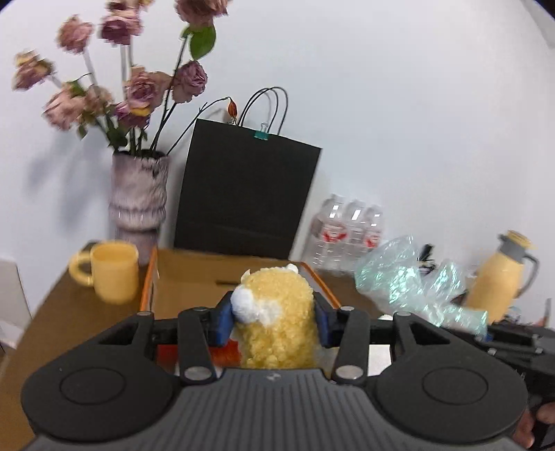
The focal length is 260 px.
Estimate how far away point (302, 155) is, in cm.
47.6
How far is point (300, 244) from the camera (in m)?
0.692
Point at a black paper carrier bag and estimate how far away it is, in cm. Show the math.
Position in the image: (246, 187)
Edges: (182, 182), (304, 208)
Apparent size = sqrt((304 - 182)^2 + (208 - 182)^2) = 125 px
Physical size ≈ 24.2 cm
Distance = focal length * physical size / apparent size = 260 * 24.2 / 125 = 50.3 cm
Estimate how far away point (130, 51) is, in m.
0.404
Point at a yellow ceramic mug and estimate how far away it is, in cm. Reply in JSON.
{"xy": [108, 274], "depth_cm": 35.2}
